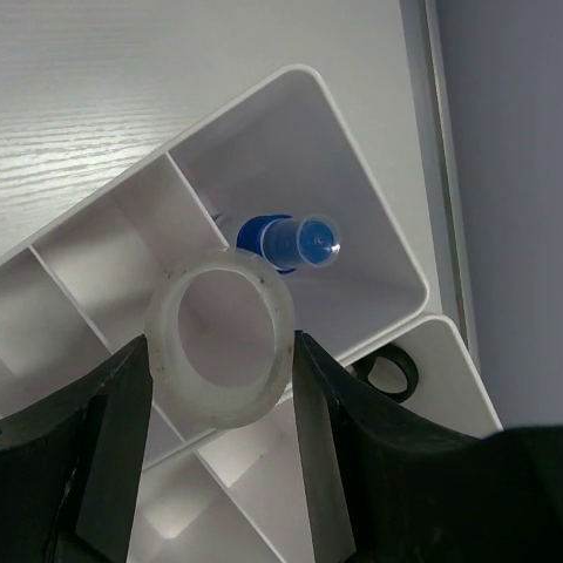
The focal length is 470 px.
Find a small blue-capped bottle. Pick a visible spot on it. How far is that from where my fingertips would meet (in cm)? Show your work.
Where the fingertips would meet: pixel (222, 344), depth ≈ 14.9 cm
Small blue-capped bottle: pixel (292, 243), depth ≈ 14.9 cm
Forward = object depth - fingertip depth = 14.9 - 14.9 = 0.0 cm
Right of the fingertips ≈ 2.2 cm
Down from the fingertips ≈ -3.2 cm
Total distance = √(forward² + right² + down²) = √(0.0² + 2.2² + (-3.2)²) = 3.9 cm
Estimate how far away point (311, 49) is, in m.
0.299
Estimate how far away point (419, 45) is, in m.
0.344
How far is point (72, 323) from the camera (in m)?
0.245
